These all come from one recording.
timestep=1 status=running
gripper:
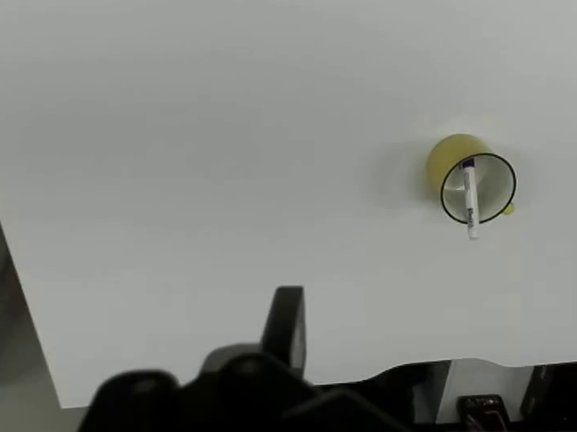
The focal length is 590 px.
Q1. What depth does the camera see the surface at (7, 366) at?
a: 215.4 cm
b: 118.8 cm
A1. b

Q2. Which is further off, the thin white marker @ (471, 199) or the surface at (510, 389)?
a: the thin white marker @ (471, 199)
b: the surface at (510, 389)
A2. b

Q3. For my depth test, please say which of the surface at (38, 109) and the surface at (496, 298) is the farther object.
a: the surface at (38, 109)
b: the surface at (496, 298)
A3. b

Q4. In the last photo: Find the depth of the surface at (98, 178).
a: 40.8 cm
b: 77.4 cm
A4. b

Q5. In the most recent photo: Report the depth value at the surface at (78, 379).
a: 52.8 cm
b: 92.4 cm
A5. b

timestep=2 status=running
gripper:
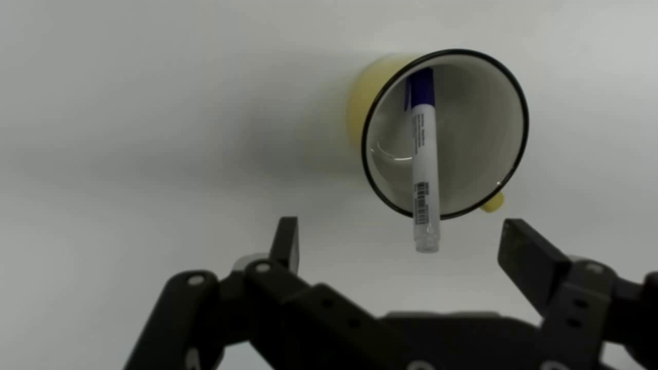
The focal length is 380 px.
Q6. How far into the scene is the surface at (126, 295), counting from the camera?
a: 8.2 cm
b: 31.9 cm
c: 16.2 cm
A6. b

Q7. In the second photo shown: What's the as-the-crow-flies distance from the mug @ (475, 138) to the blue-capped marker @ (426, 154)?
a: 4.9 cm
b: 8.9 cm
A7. a

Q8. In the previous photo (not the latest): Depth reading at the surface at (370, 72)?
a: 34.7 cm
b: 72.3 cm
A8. b

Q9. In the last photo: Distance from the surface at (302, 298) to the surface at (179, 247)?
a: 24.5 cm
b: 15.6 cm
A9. a

